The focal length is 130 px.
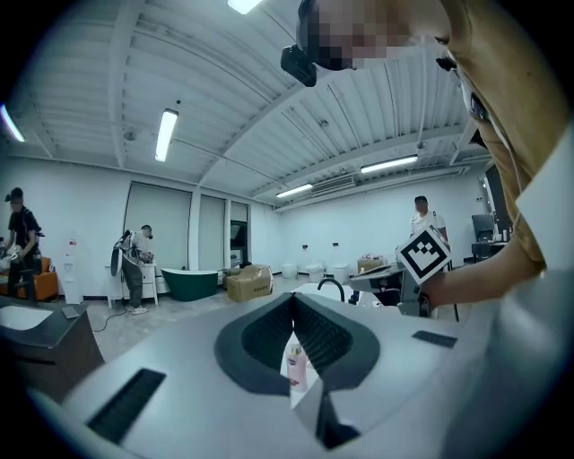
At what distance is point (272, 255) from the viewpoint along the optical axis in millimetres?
4937

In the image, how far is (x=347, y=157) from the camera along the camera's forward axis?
8.119 ft

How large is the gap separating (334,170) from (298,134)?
1.512 m

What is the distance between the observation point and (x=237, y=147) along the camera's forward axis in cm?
214.8

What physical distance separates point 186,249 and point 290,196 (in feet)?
11.778

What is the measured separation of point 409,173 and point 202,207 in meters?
5.694

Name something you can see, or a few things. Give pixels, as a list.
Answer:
- bottle [297, 365]

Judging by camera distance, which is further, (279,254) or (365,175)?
(279,254)

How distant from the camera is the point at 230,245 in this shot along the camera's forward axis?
3.832 m

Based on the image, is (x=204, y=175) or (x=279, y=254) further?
(x=279, y=254)

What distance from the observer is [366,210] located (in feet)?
11.665

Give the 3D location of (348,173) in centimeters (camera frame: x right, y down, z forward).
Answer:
(149.8, -142.2, 317.1)

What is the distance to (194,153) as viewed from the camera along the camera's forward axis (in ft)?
6.640

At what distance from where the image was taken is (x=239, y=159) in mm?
2518

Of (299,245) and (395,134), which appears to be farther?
(299,245)

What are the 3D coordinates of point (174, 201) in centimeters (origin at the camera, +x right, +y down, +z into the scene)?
(-290.6, -69.8, 277.5)

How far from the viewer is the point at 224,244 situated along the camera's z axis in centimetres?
370.5

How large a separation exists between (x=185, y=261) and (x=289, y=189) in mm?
3337
